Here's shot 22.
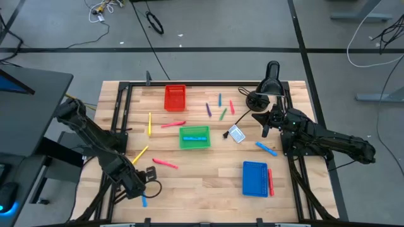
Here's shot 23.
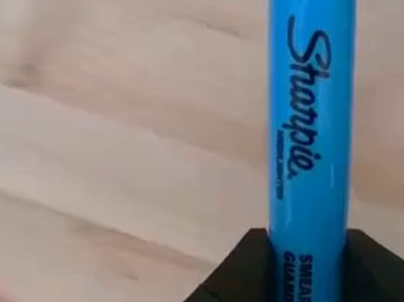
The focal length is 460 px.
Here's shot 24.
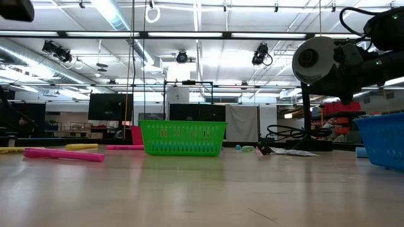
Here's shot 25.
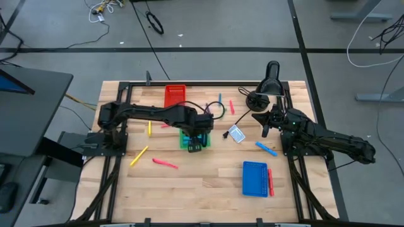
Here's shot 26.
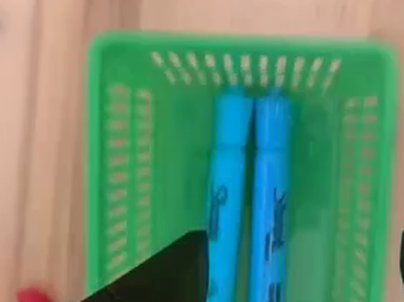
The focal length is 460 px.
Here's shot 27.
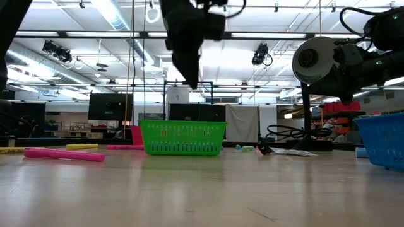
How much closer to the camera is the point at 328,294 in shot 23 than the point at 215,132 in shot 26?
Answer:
122 mm
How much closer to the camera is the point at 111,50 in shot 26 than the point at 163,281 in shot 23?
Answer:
33 mm
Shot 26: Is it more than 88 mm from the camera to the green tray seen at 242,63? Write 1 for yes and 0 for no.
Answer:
1
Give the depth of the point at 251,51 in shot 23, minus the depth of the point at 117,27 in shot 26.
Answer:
-40 mm
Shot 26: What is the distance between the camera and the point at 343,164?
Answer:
About 210 mm
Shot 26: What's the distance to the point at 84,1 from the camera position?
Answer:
About 237 mm
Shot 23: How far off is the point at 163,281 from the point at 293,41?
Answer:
About 151 mm
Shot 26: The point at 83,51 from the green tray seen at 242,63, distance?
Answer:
About 90 mm
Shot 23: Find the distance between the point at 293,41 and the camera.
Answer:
About 88 mm
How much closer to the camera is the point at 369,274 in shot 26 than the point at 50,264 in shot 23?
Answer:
53 mm
